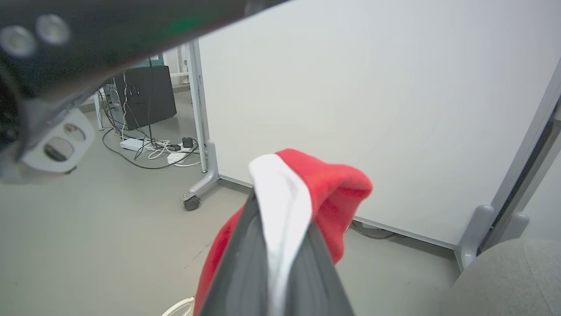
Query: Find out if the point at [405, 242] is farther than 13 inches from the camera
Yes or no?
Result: Yes
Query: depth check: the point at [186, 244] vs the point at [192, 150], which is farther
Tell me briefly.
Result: The point at [192, 150].
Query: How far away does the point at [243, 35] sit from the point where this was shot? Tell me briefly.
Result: About 26.7 inches.
